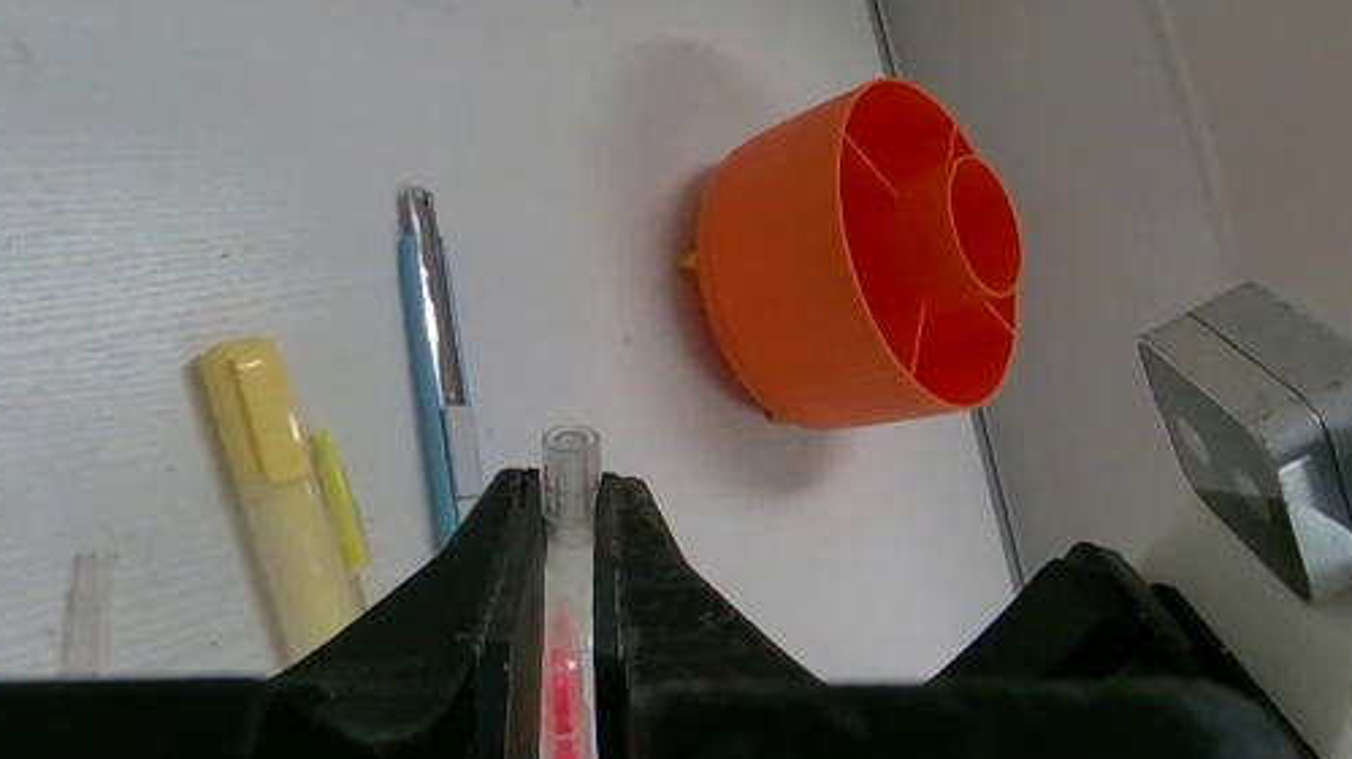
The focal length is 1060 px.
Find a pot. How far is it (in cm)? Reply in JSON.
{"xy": [857, 256], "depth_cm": 45.5}
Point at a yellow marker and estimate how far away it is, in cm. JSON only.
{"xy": [275, 527], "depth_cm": 31.7}
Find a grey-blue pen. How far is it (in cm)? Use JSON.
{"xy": [429, 364], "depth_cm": 37.2}
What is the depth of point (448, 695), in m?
0.073
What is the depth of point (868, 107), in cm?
46.6
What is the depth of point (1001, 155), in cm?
70.4
